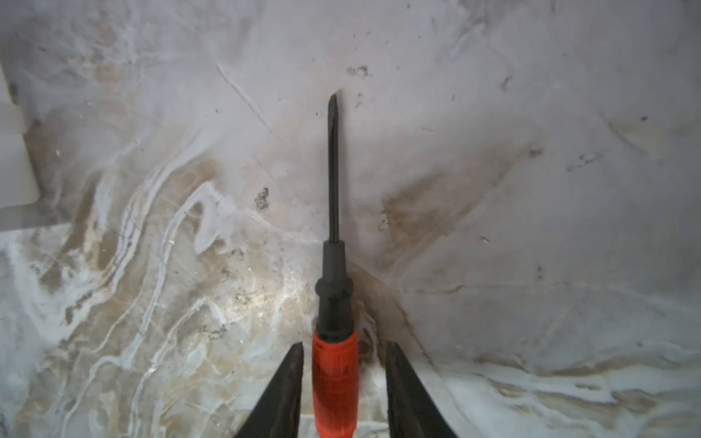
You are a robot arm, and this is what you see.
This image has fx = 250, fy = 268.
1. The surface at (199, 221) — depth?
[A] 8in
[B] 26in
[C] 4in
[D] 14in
C
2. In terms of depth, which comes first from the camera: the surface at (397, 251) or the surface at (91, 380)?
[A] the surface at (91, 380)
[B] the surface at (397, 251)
B
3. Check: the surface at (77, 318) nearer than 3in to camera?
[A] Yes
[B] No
B
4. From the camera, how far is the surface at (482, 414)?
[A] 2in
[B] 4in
B
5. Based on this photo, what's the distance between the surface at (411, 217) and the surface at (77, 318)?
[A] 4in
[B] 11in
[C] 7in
C
